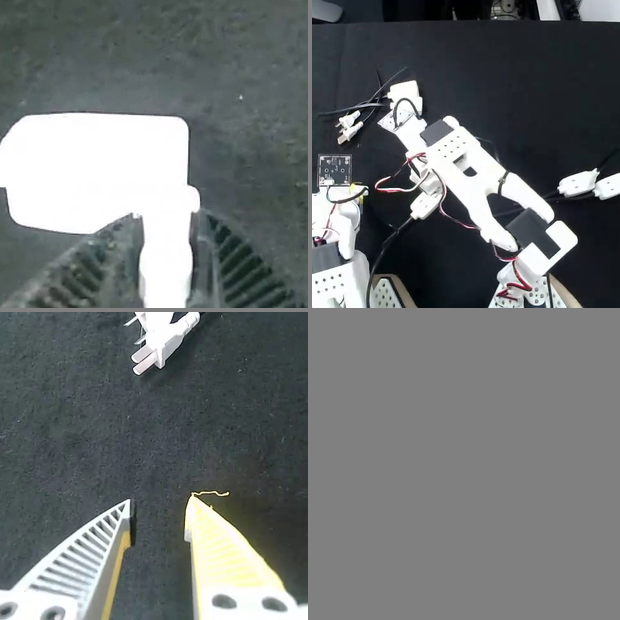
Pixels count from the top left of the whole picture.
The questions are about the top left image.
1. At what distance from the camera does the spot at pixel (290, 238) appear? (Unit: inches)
6.3 inches
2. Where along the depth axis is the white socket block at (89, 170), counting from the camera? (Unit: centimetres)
14.4 centimetres
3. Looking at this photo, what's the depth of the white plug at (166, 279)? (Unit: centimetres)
11.8 centimetres
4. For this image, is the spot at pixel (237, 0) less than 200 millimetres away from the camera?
yes
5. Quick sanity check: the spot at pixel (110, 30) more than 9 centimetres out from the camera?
yes
